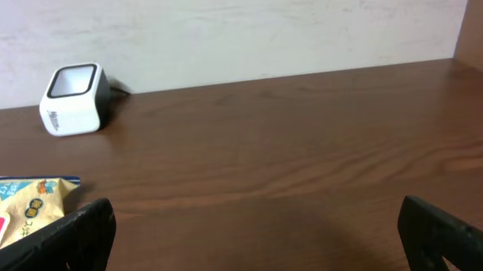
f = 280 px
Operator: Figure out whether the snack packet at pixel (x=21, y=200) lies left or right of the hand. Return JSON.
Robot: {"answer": "left"}
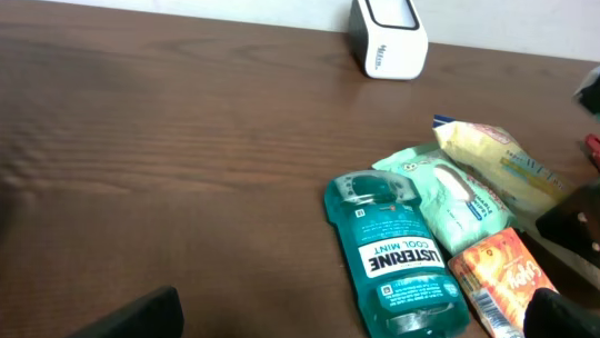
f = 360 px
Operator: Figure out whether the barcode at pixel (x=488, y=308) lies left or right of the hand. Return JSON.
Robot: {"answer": "right"}
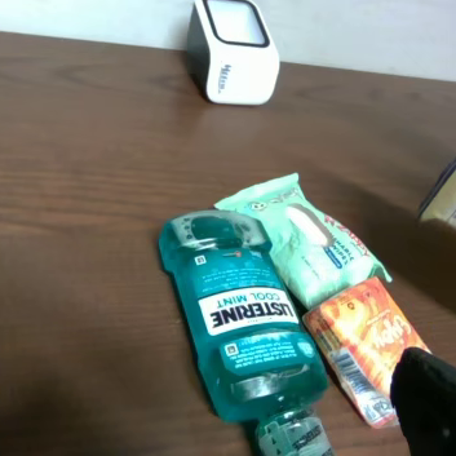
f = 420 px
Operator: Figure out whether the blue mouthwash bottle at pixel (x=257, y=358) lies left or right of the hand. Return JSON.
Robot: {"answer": "right"}
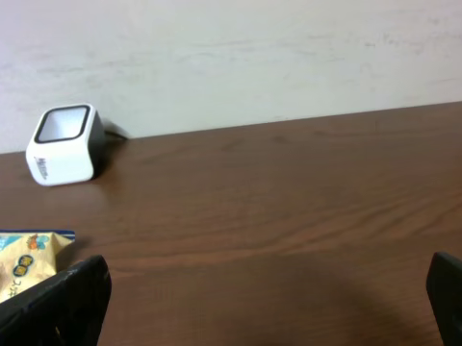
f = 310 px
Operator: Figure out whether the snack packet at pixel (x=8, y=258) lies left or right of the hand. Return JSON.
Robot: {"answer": "left"}
